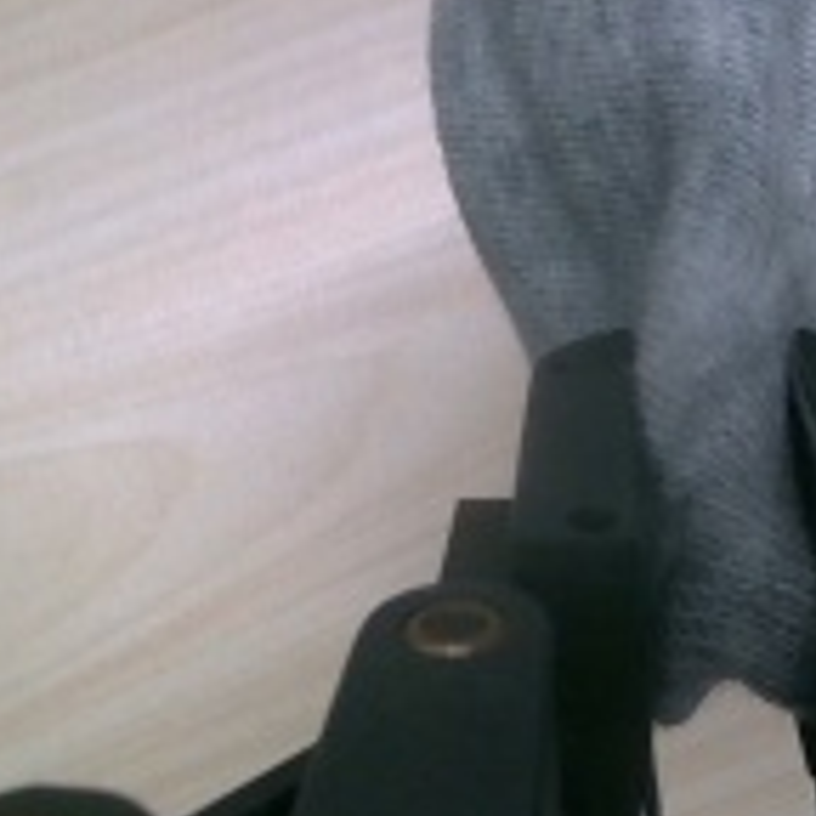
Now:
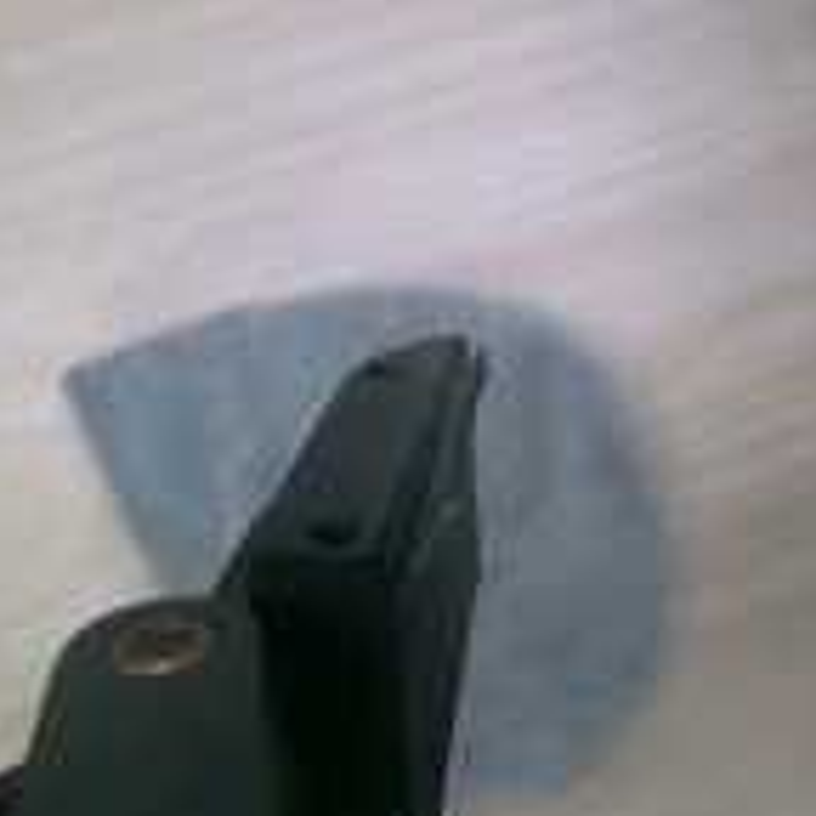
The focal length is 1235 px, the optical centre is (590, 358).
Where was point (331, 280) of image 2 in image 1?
[303, 311]
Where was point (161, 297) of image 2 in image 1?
[164, 335]
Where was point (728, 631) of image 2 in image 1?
hidden
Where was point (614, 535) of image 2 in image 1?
hidden
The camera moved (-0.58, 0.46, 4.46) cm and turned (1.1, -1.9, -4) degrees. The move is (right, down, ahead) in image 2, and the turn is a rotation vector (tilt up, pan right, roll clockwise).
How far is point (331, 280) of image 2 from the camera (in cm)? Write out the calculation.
Match in image 1: (303, 311)
Lens distortion: small
Without the rotation = (303, 311) rotated by (-1.1, 1.9, 4) degrees = (349, 317)
Parallax in y = 317 - 280 = 37 px
Pixels from centre = 317 - 358 = -41 px
Depth = (focal length · move down - pixels from centre · move ahead) / parallax = (1235 · 0.46 - (-41) · 4.46) / 37 = (568.1 - (-182.86)) / 37 = 750.96 / 37 = 20.3 cm
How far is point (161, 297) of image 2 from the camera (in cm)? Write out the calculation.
Match in image 1: (164, 335)
Lens distortion: small
Without the rotation = (164, 335) rotated by (-1.1, 1.9, 4) degrees = (211, 331)
Parallax in x = 211 - 161 = 50 px
Pixels from centre = 211 - 590 = -379 px
Depth = (focal length · move right - pixels from centre · move ahead) / parallax = (1235 · (-0.58) - (-379) · 4.46) / 50 = (-716.3 - (-1690.34)) / 50 = 974.04 / 50 = 19.5 cm
